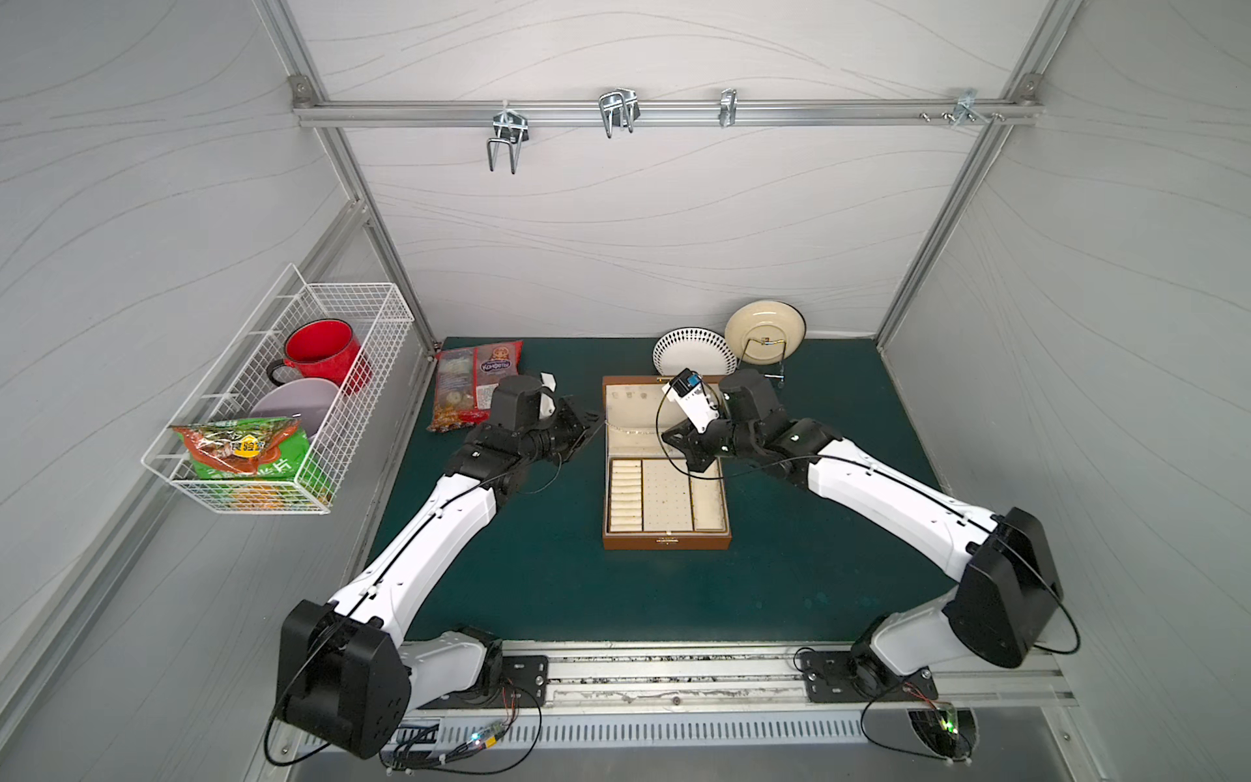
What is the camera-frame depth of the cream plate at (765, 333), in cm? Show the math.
Real size: about 18.1 cm
Edge pixels: (724, 333), (806, 333)
Size in the image = 806 - 724 = 82 px
Focal length: about 480 px
Distance from the camera = focal length * real size / size in the image = 480 * 18.1 / 82 = 106.0 cm
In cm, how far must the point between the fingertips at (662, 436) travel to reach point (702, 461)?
10.7
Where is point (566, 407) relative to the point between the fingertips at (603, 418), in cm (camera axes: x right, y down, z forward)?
-4.8, -2.2, -9.4
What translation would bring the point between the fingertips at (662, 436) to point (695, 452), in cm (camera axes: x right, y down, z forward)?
4.3, 1.3, -9.9
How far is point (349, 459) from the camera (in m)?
0.635
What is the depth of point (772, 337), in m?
1.068
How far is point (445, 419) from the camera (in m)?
1.040
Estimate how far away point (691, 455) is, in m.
0.702
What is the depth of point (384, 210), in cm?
97.8
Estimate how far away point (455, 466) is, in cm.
56.6
